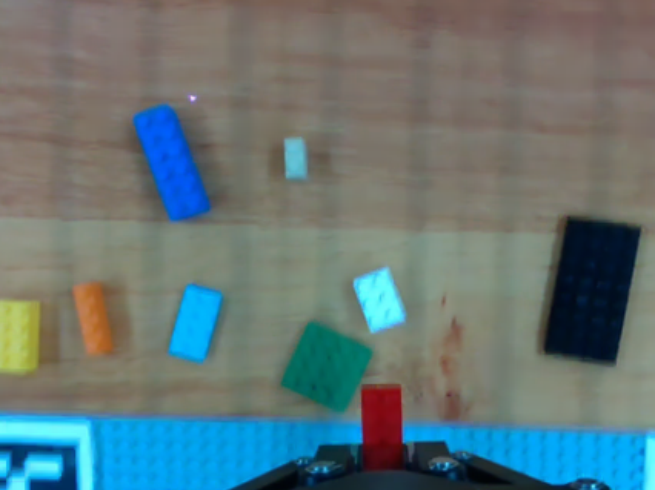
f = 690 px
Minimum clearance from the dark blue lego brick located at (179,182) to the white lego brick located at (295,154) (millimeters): 36
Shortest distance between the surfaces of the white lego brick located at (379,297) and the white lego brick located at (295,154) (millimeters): 50
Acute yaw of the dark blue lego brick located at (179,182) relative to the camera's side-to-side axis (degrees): 71
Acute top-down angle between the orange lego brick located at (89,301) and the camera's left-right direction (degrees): 85
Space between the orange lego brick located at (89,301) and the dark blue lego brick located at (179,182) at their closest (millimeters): 44
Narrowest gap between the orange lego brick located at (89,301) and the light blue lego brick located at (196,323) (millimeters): 27
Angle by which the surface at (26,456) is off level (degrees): 1
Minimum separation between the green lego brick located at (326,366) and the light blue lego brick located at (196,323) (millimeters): 36
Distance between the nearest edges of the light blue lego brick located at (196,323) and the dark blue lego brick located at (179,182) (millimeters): 29
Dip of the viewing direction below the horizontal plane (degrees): 83
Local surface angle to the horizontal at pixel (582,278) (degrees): 1
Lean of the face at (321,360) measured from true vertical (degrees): 88
